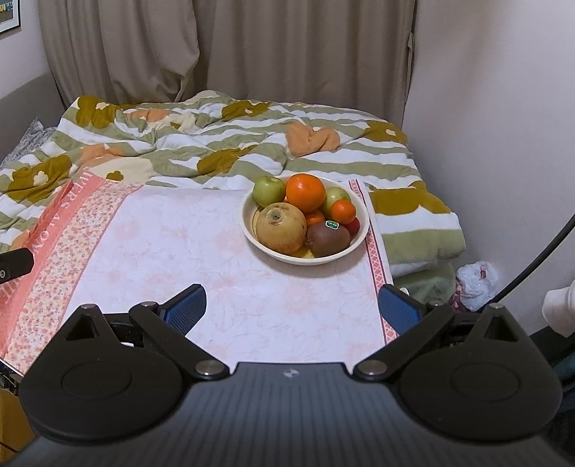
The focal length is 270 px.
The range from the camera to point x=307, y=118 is 46.0 in.
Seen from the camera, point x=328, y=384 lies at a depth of 2.1 in.
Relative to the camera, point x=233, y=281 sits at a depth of 14.5 in.
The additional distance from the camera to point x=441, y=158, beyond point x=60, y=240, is 22.8 in.
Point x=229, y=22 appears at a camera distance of 42.1 in.
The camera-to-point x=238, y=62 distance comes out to 50.1 in.
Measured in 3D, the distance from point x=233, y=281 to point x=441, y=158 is 39.1 in.
